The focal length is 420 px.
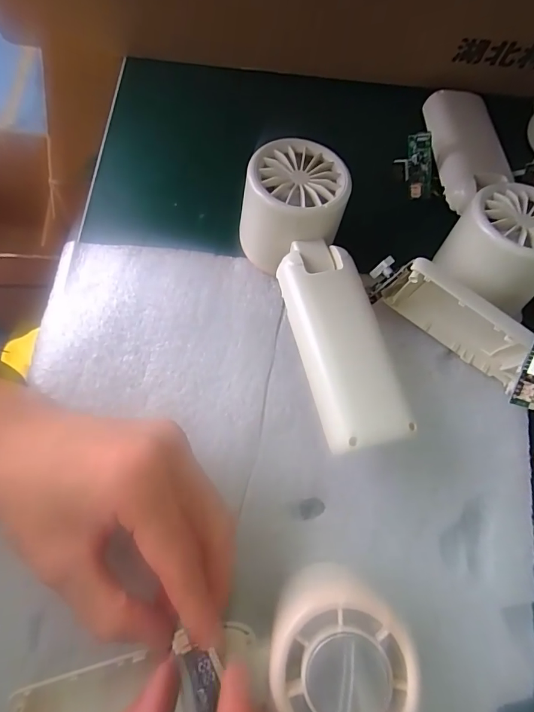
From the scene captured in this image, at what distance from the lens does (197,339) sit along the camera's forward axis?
239 millimetres

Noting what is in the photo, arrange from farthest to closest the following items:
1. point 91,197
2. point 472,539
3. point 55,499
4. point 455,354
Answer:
point 91,197
point 455,354
point 472,539
point 55,499

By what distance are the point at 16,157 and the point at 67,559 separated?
2.737ft

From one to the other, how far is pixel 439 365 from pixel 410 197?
11.5 cm

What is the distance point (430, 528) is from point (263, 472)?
9.1 cm

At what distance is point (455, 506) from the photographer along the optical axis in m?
0.219

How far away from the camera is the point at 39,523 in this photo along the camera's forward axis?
0.514 feet

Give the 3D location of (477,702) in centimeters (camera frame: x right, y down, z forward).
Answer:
(9.9, 16.3, 19.8)

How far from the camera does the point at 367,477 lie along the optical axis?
224 millimetres

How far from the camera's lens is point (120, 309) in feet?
0.811

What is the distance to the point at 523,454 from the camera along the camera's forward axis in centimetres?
22.7

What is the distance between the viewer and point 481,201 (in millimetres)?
214

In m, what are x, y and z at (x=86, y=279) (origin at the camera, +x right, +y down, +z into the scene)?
(-0.110, -0.047, 0.256)

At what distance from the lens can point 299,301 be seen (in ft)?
0.691

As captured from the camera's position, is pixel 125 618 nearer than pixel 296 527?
Yes

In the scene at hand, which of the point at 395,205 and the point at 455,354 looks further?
the point at 395,205

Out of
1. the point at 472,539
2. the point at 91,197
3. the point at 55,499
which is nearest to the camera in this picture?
the point at 55,499

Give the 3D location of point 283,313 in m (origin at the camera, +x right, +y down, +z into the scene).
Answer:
(0.010, -0.025, 0.243)

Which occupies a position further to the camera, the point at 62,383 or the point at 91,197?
the point at 91,197

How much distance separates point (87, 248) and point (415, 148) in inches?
8.36

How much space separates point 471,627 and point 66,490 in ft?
0.658

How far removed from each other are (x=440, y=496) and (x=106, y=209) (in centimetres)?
26.4

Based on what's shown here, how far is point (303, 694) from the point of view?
0.154 m
